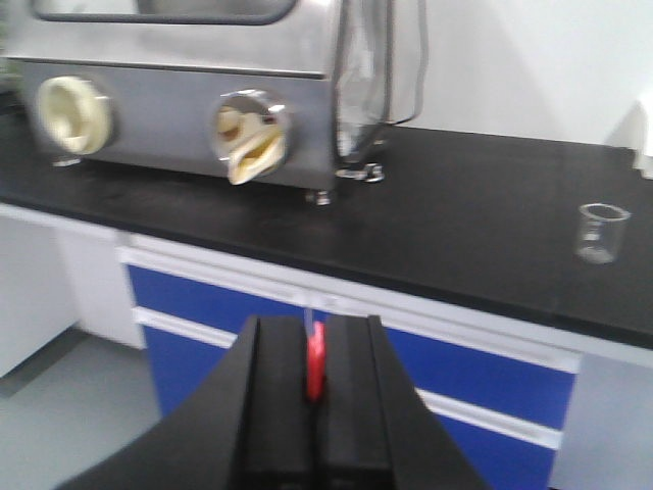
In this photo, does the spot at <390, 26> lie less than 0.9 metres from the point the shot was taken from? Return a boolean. False
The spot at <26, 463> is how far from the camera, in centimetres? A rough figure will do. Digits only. 132
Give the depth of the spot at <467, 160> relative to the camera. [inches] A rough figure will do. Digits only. 44
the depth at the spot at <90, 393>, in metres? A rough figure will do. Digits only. 1.54
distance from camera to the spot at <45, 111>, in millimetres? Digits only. 1014
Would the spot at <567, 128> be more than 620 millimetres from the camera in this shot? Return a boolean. True
